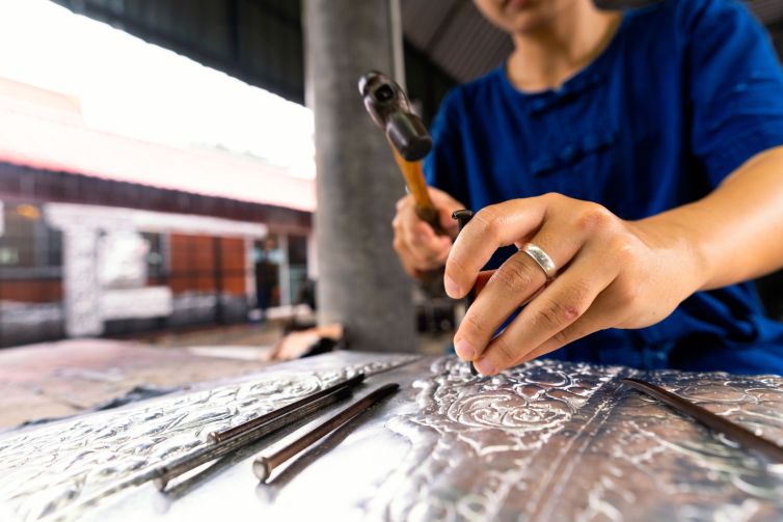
The camera is separated from the wooden hammer handle by 48.7 cm.
The distance from the camera to the hammer comes out to 36.5 cm.
Measured from the camera, the farther of the surface at (489, 230) and the surface at (658, 173) is the surface at (658, 173).
Of the surface at (746, 80) and the surface at (532, 171), the shallower in depth is the surface at (746, 80).
The real-world distance between the wooden hammer handle at (419, 191) and the hammer at (401, 137) is approximately 12.6 cm.
